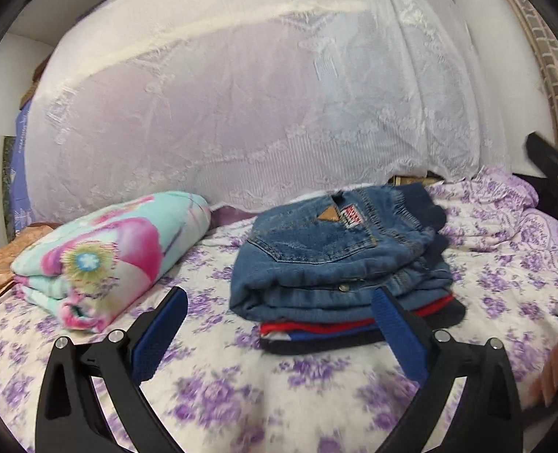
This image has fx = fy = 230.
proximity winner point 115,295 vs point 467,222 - Point 115,295.
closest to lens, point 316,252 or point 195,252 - Point 316,252.
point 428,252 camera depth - 0.189 meters.
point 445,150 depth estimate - 0.465 meters.
